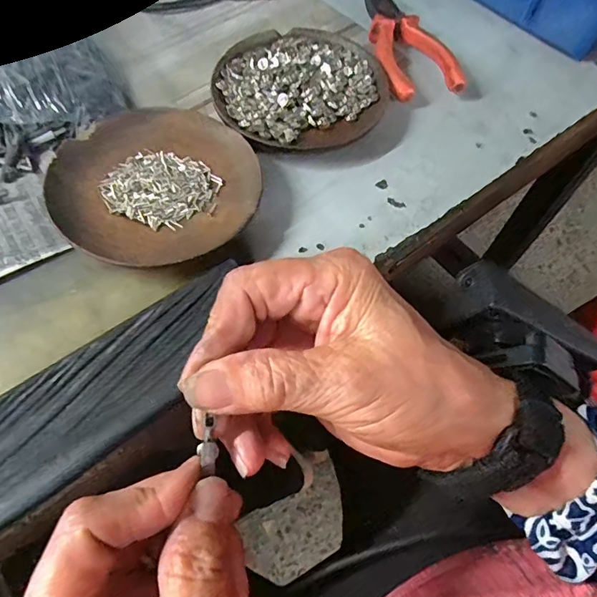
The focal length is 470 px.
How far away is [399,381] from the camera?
0.160 metres

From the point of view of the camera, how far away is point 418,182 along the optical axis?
0.966 feet

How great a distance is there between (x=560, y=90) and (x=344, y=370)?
0.308m

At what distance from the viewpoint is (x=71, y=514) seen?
0.144m

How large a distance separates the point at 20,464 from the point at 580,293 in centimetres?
115.8

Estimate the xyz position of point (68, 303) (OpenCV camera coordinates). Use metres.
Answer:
(-0.119, 0.002, 0.243)

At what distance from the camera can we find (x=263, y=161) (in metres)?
0.294

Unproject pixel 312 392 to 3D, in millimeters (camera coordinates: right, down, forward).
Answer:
(5, 32, 158)

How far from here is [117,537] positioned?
0.144 metres

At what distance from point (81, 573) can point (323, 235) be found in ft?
0.639

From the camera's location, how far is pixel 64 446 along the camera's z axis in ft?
0.665

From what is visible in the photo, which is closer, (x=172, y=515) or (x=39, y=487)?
(x=172, y=515)

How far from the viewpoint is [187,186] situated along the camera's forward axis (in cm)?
27.1

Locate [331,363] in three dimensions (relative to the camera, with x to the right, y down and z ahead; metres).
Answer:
(0.011, 0.022, 0.160)

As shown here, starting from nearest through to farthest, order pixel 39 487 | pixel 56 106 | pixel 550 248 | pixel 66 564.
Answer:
pixel 66 564 < pixel 39 487 < pixel 56 106 < pixel 550 248

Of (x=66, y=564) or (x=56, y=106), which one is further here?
(x=56, y=106)

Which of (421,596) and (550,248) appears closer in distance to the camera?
(421,596)

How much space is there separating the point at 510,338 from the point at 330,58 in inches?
8.95

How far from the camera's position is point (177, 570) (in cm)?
14.4

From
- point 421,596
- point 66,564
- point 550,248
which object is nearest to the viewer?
point 66,564

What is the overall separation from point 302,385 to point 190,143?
19.3 cm

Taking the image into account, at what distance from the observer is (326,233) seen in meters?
0.273

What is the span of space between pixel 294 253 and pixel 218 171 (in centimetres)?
7.0
